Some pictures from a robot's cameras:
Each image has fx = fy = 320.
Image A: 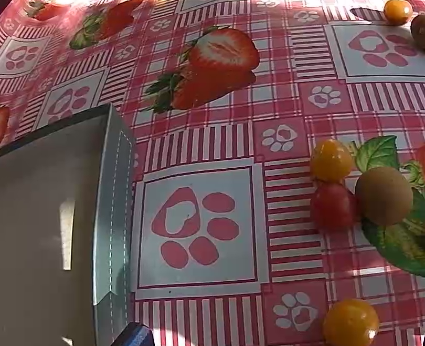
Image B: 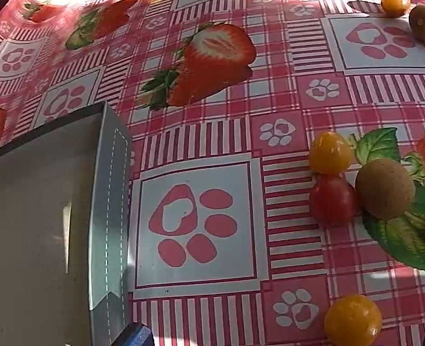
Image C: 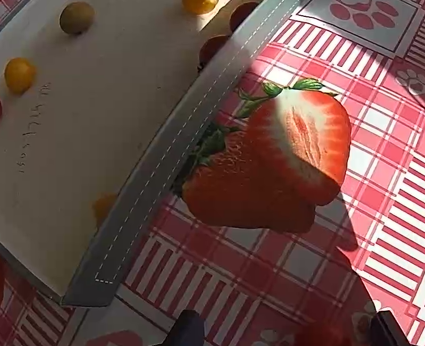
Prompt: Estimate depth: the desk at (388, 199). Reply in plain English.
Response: Approximately 4.9 in.

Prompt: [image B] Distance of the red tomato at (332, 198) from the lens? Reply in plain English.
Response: It's about 5.1 in away.

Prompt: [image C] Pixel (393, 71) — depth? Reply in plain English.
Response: Maybe 6.0 in.

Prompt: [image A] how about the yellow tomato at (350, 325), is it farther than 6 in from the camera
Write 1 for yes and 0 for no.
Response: 0

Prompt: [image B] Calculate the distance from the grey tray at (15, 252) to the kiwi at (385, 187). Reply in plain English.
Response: approx 9.0 in

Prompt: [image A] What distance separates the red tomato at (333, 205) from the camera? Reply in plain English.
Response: It's 5.3 in away.

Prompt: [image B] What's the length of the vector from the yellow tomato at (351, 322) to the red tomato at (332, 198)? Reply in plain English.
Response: Straight line: 2.1 in.

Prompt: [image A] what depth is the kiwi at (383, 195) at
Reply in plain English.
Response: It's roughly 5.0 in from the lens.

